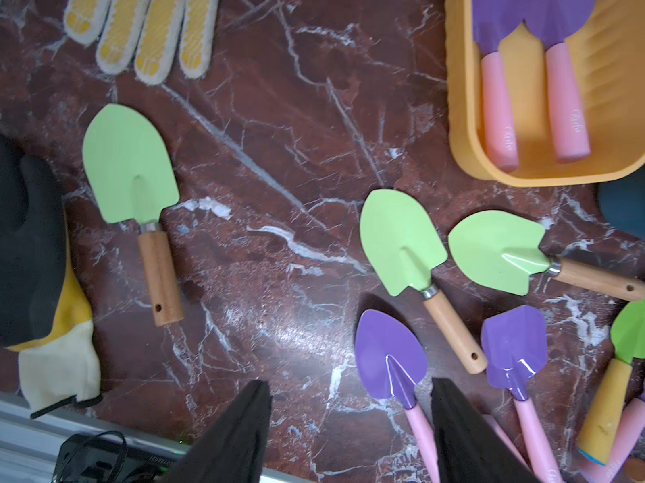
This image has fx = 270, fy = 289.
**Question:** Would the gripper still be short of the purple shovel @ (513, 331) after advancing 87 mm in the direction it points?
A: No
B: Yes
**Answer:** B

**Question:** Next target the pointed green shovel @ (126, 159): what gripper-frame move gets the fingertips there?
A: 206 mm right, 37 mm down and 192 mm forward
B: 206 mm left, 37 mm down and 192 mm forward
C: 206 mm right, 37 mm up and 192 mm forward
D: 206 mm left, 37 mm up and 192 mm forward
**Answer:** D

**Question:** Which way is the purple shovel @ (513, 331), left or right of the gripper jaws?
A: left
B: right
**Answer:** B

